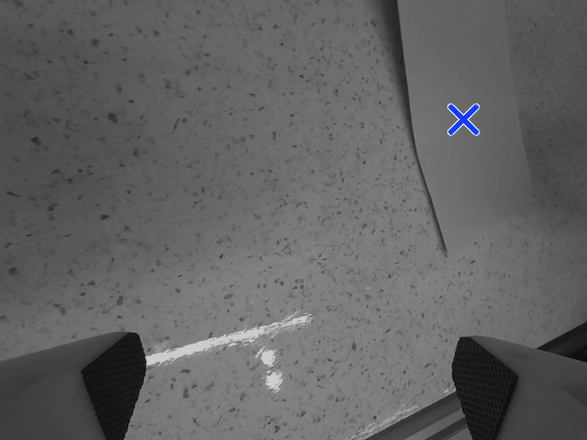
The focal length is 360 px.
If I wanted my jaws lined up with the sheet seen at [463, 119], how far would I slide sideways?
right 11.8cm
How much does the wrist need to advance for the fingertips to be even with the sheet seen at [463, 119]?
approximately 19.6cm
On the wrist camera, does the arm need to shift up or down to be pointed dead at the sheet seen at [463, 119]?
up
